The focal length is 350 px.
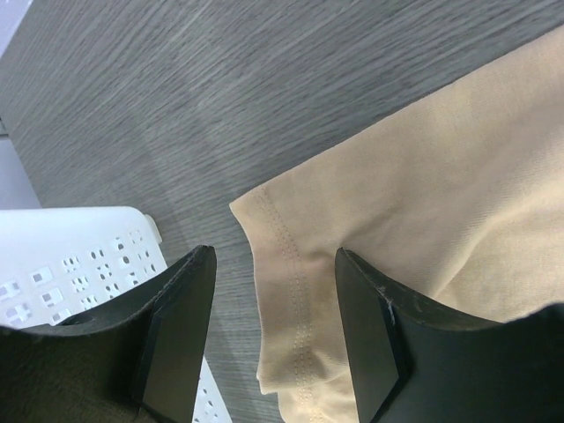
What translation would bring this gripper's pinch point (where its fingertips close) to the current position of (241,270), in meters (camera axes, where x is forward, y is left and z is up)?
(0.044, 0.019, -0.014)

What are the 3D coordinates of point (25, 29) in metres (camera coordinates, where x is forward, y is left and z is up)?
(0.239, 0.180, 0.128)

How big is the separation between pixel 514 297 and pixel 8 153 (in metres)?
0.44

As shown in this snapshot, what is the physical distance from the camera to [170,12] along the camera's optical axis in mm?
165

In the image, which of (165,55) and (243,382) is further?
(243,382)

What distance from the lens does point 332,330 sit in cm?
16.0

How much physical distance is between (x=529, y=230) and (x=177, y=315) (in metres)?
0.11

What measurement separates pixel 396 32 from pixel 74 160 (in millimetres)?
241

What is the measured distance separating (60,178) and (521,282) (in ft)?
1.02

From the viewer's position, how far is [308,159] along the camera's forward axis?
5.75 inches

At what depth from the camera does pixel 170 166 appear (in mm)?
199

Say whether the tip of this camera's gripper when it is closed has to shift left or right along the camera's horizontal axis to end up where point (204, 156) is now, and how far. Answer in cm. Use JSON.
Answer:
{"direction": "left", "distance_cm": 3.8}

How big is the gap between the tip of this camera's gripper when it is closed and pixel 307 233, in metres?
0.02

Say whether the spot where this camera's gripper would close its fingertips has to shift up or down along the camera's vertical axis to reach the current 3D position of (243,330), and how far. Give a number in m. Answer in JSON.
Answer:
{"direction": "down", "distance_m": 0.053}

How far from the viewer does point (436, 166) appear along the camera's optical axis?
0.12 metres

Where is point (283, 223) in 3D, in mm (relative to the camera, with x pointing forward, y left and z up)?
(161, 0, -5)

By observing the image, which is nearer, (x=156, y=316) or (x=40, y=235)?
(x=156, y=316)

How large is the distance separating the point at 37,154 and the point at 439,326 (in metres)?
0.33

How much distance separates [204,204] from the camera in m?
0.19

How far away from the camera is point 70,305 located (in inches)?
6.04

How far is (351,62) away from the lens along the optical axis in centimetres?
12.6

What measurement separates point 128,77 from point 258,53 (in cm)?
9.3

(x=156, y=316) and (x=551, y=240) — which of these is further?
(x=551, y=240)

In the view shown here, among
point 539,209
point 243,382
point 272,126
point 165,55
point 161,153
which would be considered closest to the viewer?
point 539,209

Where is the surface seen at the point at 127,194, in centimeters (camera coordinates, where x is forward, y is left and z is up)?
(23.2, 10.5, 1.3)

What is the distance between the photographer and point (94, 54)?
0.20 m

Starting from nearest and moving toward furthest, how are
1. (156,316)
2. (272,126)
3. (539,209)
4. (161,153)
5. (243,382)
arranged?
(156,316) → (539,209) → (272,126) → (161,153) → (243,382)
